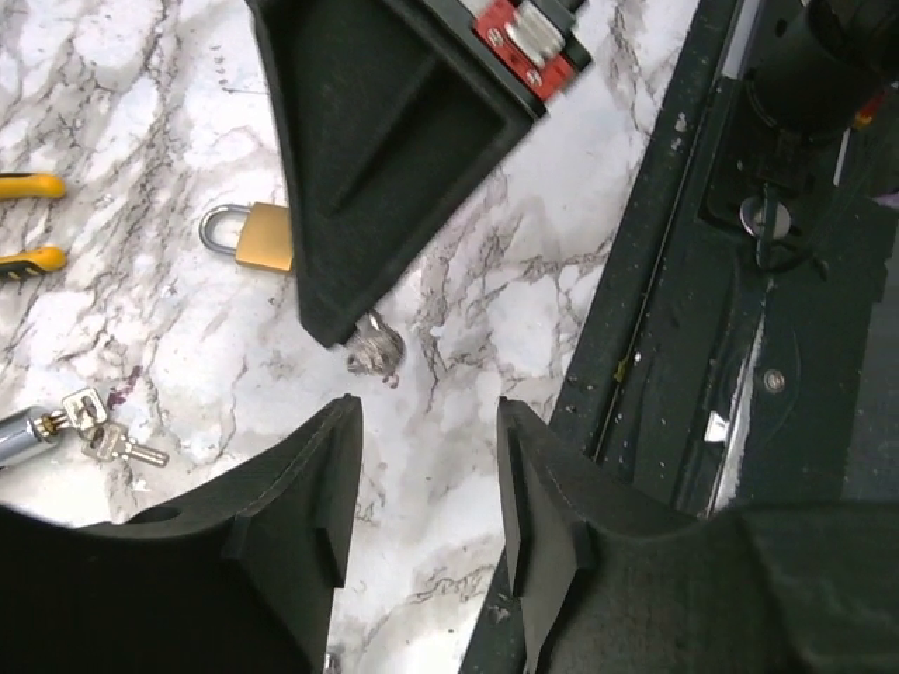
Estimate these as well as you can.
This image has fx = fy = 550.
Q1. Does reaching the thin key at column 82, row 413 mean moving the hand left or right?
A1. left

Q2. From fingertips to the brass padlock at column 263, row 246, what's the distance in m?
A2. 0.184

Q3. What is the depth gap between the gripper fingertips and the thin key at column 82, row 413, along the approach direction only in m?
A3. 0.063

